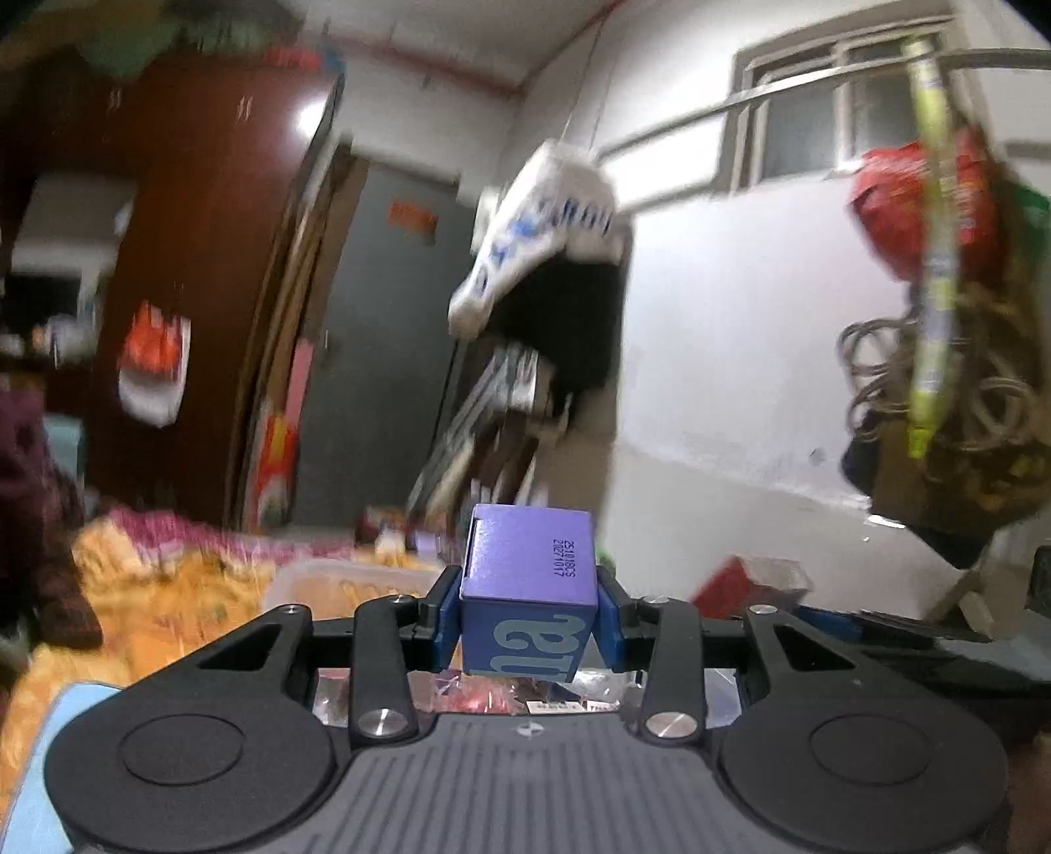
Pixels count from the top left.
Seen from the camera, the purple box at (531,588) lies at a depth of 12.5 cm.
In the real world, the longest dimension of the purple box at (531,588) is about 5.2 cm.
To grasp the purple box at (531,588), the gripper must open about 3.6 cm.
